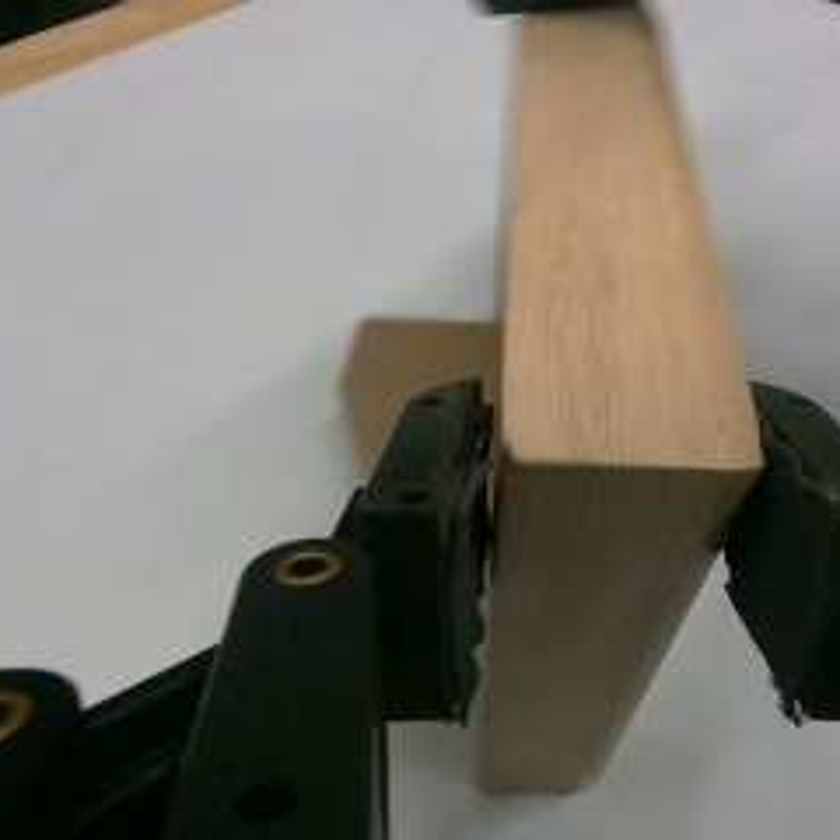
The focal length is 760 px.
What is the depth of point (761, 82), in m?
0.383
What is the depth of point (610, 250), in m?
0.090
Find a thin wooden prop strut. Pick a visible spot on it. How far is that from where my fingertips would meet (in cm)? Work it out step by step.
Where the fingertips would meet: pixel (600, 471), depth ~ 11.4 cm
Thin wooden prop strut: pixel (631, 456), depth ~ 7.1 cm
Ahead = object depth - fingertip depth = 7.1 - 11.4 = -4.3 cm
Right of the fingertips ~ -0.1 cm
Down from the fingertips ~ -0.4 cm
Total distance = sqrt(ahead**2 + right**2 + down**2) = sqrt((-4.3)**2 + (-0.1)**2 + (-0.4)**2) = 4.3 cm
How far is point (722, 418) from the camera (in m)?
0.075
